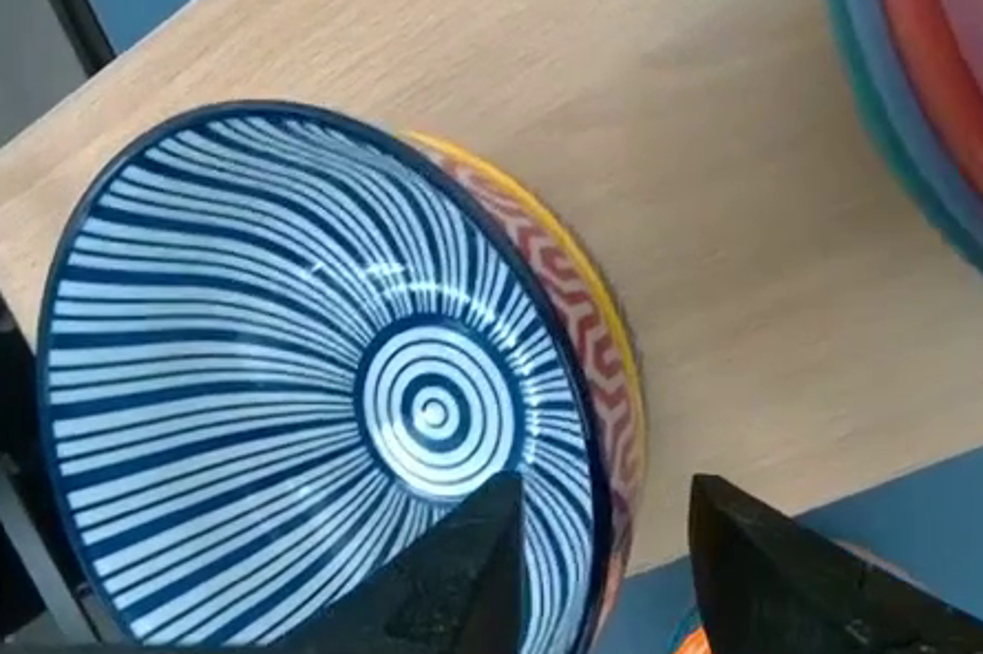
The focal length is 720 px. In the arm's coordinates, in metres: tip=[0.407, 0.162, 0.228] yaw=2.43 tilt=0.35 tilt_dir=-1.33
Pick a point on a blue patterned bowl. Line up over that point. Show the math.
Blue patterned bowl: pixel (305, 354)
Where the gripper would land: (660, 413)
Offset right in the picture: about -0.083 m
Offset up in the picture: about 0.014 m
Picture right, in the arm's axes = (cos(yaw), sin(yaw)) = (cos(2.43), sin(2.43)) = (-0.757, 0.653)
Picture up, in the arm's axes = (-sin(yaw), cos(yaw)) = (-0.653, -0.757)
Move = offset right * picture right + offset up * picture up = -0.083 * (-0.757, 0.653) + 0.014 * (-0.653, -0.757) = (0.054, -0.065) m
Target = tip + move = (0.407, 0.162) + (0.054, -0.065) = (0.461, 0.097) m
Distance to move = sqrt(0.054^2 + (-0.065)^2) = 0.085 m
Lined up before the move (within 0.02 m)? 0.085 >= 0.02, so no
